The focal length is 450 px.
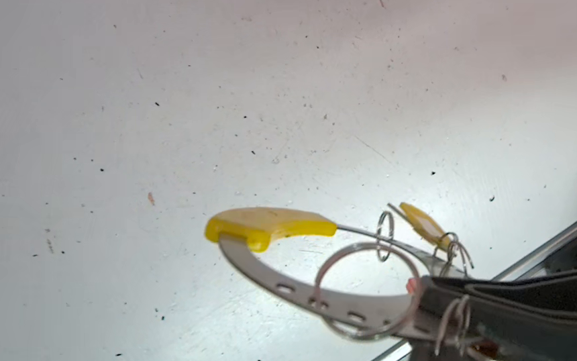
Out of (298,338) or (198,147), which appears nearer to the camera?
(198,147)

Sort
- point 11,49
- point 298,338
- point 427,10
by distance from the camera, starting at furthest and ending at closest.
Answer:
1. point 298,338
2. point 427,10
3. point 11,49

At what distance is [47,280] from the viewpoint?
0.408 metres

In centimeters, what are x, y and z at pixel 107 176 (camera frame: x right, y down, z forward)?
(-12.7, -0.7, 40.2)

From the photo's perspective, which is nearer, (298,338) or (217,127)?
(217,127)

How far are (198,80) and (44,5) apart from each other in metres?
0.109

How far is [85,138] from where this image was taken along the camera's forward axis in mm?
396

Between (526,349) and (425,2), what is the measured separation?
0.375 metres

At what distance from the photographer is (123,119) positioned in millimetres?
397

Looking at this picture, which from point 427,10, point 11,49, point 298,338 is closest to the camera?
point 11,49

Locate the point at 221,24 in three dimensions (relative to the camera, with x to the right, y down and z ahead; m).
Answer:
(-0.051, -0.121, 0.394)

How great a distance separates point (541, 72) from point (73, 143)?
432mm

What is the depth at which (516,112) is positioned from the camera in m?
0.438

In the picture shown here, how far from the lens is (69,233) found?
0.405 metres

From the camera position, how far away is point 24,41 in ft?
1.256

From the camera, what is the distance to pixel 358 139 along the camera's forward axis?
1.383 ft

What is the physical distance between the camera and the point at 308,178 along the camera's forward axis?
1.379 ft

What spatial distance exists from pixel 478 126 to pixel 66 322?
375 millimetres

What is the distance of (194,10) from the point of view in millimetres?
391

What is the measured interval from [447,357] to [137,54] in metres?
0.357

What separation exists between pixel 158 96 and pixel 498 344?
13.40 inches

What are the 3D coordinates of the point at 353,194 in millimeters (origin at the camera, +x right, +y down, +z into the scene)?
(63, 12, 428)
